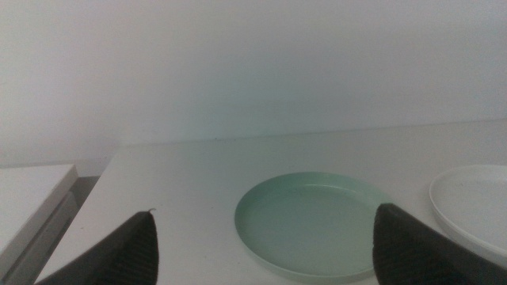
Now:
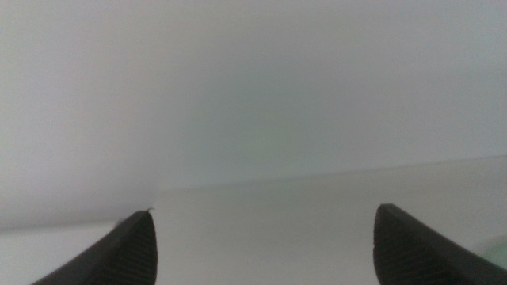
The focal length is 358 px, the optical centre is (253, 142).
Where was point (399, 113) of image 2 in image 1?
[350, 71]
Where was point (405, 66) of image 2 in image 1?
[354, 23]
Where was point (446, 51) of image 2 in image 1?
[389, 11]
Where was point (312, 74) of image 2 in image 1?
[268, 24]
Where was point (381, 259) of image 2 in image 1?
on the gripper
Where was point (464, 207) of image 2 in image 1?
[411, 154]
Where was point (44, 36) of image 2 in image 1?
out of view
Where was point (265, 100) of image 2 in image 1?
[223, 48]
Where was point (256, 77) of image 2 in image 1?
[214, 23]
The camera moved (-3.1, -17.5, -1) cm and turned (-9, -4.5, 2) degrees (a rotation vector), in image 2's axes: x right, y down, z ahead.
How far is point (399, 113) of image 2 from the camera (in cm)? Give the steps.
In image 1: (350, 71)
Lens distortion: small
Corrected for the turn = (350, 71) rotated by (9, 4.5, -2) degrees = (383, 3)
Disparity in y = 3 - 113 = -110 px
Pixels from centre = 3 - 142 = -139 px
Depth = (focal length · move down - pixels from centre · move ahead) / disparity = (358 · (-17.5) - (-139) · (-1)) / (-110) = (-6265 - 139) / (-110) = -6404 / (-110) = 58.2 cm
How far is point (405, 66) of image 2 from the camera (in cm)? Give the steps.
In image 1: (354, 23)
Lens distortion: small
Corrected for the turn = (354, 23) rotated by (9, 4.5, -2) degrees = (388, -52)
Disparity in y = -52 - 66 = -118 px
Pixels from centre = -52 - 142 = -194 px
Depth = (focal length · move down - pixels from centre · move ahead) / disparity = (358 · (-17.5) - (-194) · (-1)) / (-118) = (-6265 - 194) / (-118) = -6459 / (-118) = 54.7 cm
